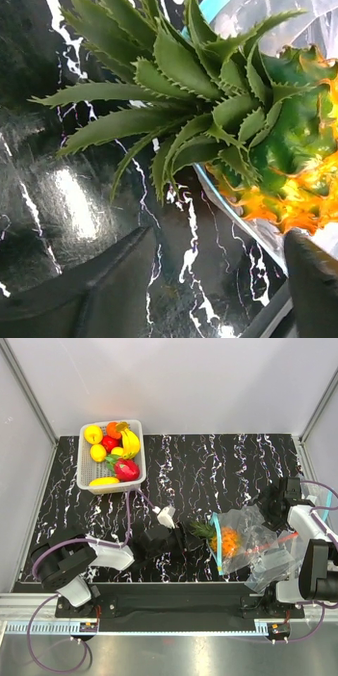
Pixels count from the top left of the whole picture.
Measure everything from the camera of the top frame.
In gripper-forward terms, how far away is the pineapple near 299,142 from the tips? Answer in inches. approximately 1.6 in
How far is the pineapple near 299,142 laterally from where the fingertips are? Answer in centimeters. right: 3.5 cm
